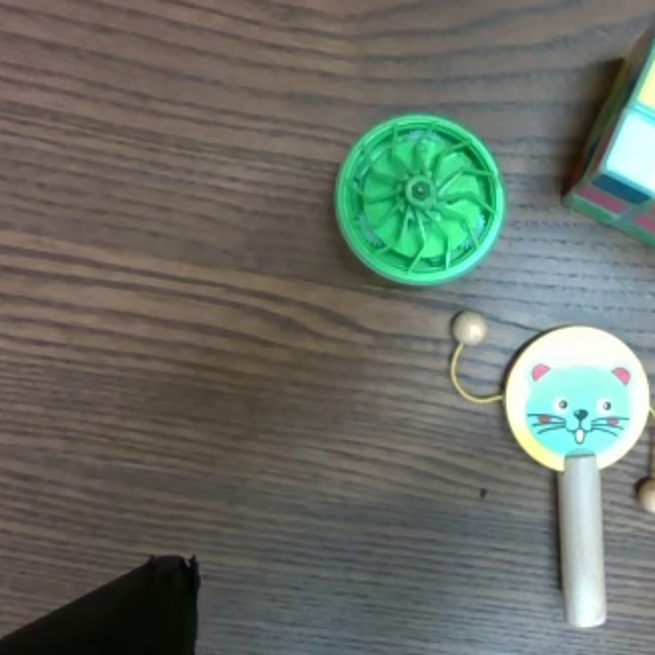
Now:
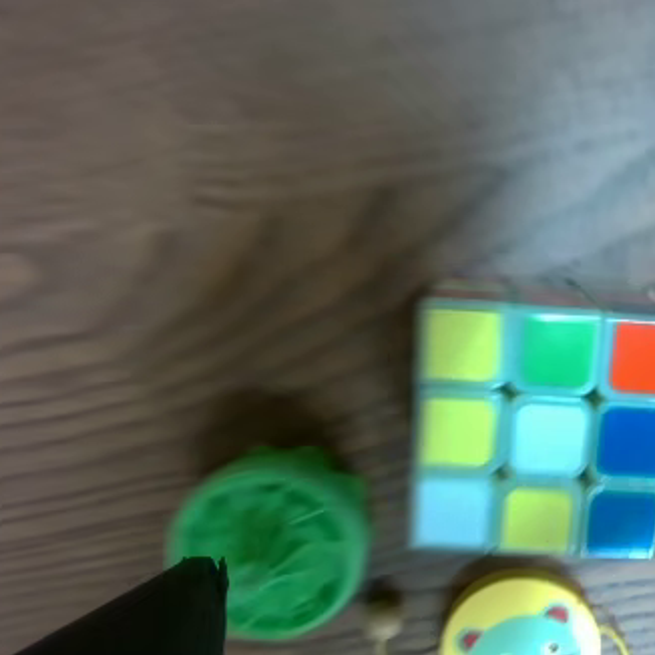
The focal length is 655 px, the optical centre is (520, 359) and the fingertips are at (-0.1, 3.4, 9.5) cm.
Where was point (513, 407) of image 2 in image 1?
out of view
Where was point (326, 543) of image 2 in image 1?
[474, 207]
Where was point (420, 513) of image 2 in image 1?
[616, 141]
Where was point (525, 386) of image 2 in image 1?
out of view
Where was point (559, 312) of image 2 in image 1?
out of view
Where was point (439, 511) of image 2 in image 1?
[632, 146]
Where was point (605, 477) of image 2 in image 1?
out of view
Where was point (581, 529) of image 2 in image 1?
out of view
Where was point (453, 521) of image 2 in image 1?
[639, 159]
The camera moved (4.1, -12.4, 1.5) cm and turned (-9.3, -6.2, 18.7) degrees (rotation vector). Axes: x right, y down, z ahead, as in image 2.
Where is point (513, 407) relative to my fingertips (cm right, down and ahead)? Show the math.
Match in image 1: out of view, so can't triangulate
Depth by eye ≈ 13.7 cm
Right of the camera = (x − centre x) × depth ÷ focal length = (513 − 520) × 13.7 ÷ 655 = -0.1 cm
Down from the camera = (y − centre y) × depth ÷ focal length = (407 − 359) × 13.7 ÷ 655 = 1.0 cm
From the fingertips = (right, down, depth) − fingertips = (-0.1, 1.0, 13.7) − (-0.1, 3.4, 9.5) = (0.0, -2.4, 4.2) cm
Between the fingers? no
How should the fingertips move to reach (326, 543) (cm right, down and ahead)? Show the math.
Match in image 1: (474, 207)
Lens distortion: small
Corrected for the turn = (474, 207) rotated by (9.3, 6.2, -18.7) degrees = (477, 105)
Shift in y = 105 − 543 = -438 px
Pixels from centre = 105 − 359 = -254 px
Depth = (focal length × move down − pixels from centre × move ahead) ÷ shift = (655 × (-12.4) − (-254) × 1.5) ÷ (-438) = (-8122 − (-381)) ÷ (-438) = -7741 ÷ (-438) = 17.7 cm
Right of the camera = (x − centre x) × depth ÷ focal length = (326 − 520) × 17.7 ÷ 655 = -5.2 cm
Down from the camera = (y − centre y) × depth ÷ focal length = (543 − 359) × 17.7 ÷ 655 = 5.0 cm
From the fingertips = (right, down, depth) − fingertips = (-5.2, 5.0, 17.7) − (-0.1, 3.4, 9.5) = (-5.1, 1.6, 8.2) cm
Between the fingers? no
